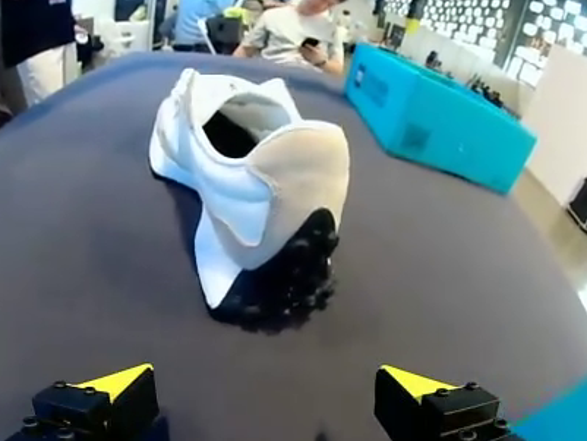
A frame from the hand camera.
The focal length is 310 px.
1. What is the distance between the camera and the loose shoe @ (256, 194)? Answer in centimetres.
14.6
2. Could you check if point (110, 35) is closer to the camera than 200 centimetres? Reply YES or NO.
NO
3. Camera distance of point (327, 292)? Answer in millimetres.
202
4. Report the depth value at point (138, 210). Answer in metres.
0.244
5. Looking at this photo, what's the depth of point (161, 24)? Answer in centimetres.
348.9
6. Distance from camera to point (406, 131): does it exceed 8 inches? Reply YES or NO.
YES
